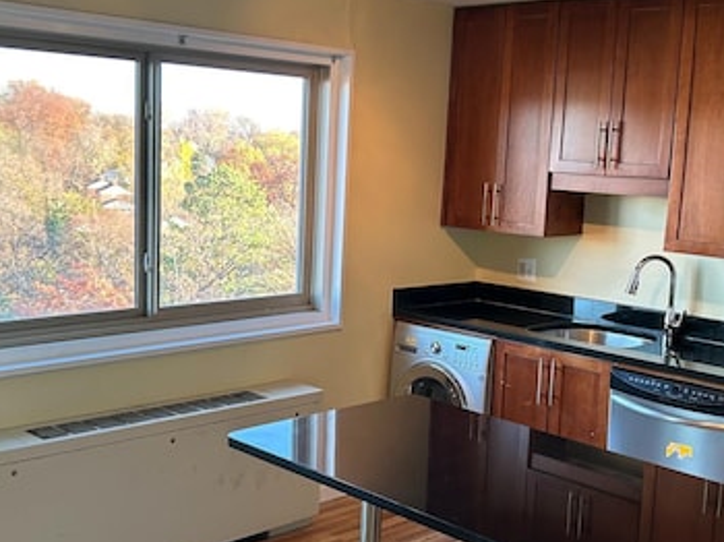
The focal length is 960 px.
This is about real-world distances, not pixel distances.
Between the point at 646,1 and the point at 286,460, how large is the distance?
2.58 meters

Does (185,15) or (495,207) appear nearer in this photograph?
(185,15)

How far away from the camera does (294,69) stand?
13.5 ft

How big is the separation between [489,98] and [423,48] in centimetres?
39

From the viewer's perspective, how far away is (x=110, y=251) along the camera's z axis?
3.64 meters

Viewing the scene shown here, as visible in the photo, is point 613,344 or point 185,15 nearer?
point 185,15

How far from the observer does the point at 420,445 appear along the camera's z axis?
8.09ft

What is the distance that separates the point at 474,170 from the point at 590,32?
847 millimetres

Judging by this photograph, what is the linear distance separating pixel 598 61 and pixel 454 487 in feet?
8.19

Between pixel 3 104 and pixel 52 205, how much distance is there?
386mm

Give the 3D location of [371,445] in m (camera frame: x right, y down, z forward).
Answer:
(0.02, 0.45, 2.45)

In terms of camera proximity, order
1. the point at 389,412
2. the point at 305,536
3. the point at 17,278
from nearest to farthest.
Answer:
the point at 389,412, the point at 17,278, the point at 305,536

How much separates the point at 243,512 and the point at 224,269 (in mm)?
990

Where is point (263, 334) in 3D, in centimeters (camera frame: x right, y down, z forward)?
(-41, 27, 403)

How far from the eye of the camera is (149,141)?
3.68m

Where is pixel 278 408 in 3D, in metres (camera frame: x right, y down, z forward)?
(-0.33, 0.55, 3.84)

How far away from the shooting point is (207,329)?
3.89 m

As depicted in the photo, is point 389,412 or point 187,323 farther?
point 187,323

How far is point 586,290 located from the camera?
454 centimetres

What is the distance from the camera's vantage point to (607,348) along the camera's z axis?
388 centimetres

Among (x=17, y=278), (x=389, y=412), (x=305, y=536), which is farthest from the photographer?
(x=305, y=536)

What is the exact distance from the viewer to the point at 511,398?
4.16 m

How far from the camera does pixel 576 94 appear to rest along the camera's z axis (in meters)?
4.16
